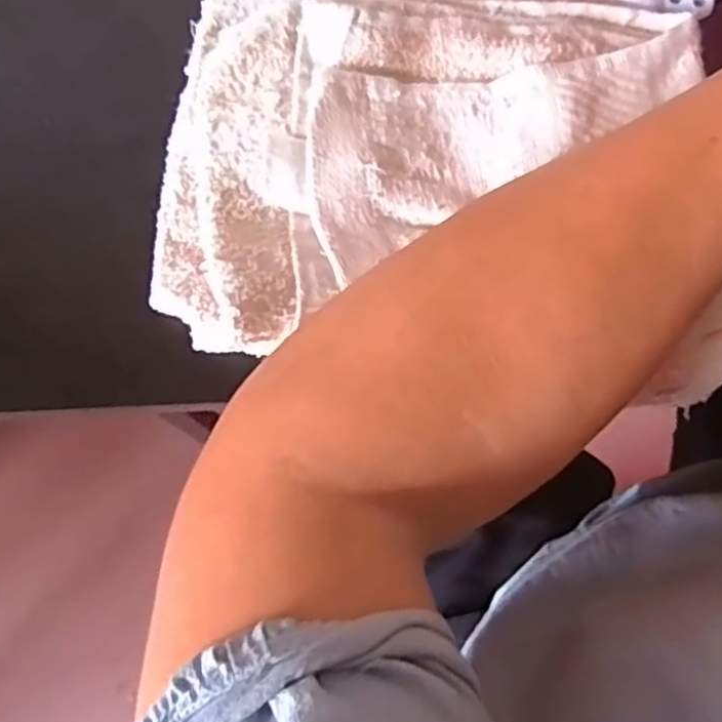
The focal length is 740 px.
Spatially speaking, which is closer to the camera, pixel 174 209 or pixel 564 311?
pixel 564 311

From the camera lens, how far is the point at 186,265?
0.281m

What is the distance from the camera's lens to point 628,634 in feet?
0.838

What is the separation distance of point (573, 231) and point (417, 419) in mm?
71

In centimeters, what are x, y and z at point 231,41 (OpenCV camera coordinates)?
(-5.3, -12.9, 29.0)

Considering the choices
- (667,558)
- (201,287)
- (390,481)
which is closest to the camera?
(390,481)

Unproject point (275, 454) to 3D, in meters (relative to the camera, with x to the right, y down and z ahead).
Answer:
(-0.023, 0.024, 0.200)

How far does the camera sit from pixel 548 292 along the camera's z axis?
0.683ft

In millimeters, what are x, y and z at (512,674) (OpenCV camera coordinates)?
(54, 111, 277)

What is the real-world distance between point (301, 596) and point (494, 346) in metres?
0.083

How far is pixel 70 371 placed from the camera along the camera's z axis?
38.2cm

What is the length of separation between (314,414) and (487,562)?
0.267 m

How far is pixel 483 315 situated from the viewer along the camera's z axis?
21.0cm

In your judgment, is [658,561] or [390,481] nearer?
[390,481]

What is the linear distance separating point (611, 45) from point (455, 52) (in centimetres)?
6.7

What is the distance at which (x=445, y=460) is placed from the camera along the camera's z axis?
0.680 ft

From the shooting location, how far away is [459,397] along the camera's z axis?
20.7cm

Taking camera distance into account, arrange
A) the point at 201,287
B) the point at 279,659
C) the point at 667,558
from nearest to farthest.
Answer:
the point at 279,659 < the point at 201,287 < the point at 667,558

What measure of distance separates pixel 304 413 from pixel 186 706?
7.3cm

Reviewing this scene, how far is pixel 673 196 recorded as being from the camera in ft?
0.705

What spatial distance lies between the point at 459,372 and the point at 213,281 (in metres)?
0.101

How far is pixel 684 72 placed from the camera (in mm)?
294

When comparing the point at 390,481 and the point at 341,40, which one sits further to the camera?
the point at 341,40
